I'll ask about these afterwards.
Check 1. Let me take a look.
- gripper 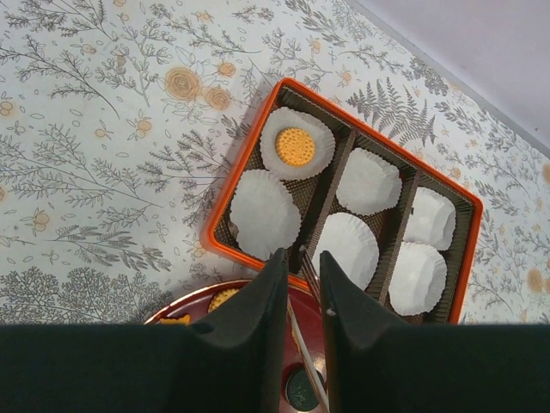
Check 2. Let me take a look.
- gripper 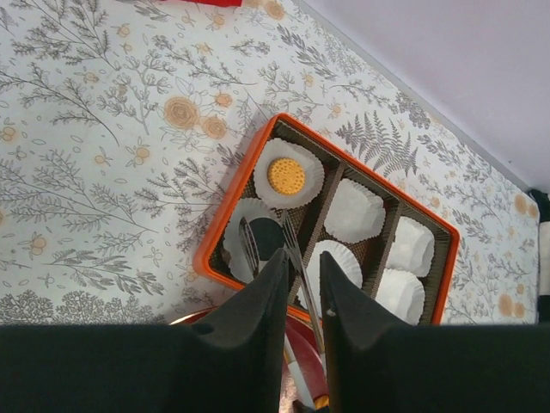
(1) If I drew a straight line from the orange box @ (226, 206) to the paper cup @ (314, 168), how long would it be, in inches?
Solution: 5.4 inches.
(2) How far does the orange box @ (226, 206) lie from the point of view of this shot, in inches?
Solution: 15.6 inches.
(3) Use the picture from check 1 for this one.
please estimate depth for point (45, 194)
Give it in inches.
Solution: 14.3 inches.
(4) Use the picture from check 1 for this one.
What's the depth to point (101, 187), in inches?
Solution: 14.9 inches.
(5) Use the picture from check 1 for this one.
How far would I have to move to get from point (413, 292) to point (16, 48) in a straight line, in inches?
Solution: 20.2 inches.
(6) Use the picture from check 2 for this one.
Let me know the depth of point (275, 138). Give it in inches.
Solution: 18.3 inches.
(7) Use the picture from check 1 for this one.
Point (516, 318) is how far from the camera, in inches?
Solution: 21.4 inches.
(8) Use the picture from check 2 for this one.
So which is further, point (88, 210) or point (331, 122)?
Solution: Point (331, 122).
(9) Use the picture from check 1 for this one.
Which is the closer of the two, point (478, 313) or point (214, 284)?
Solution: Point (214, 284).
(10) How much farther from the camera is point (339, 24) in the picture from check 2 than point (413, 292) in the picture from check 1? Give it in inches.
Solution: 3.2 inches.
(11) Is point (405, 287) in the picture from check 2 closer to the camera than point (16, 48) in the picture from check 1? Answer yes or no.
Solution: No.
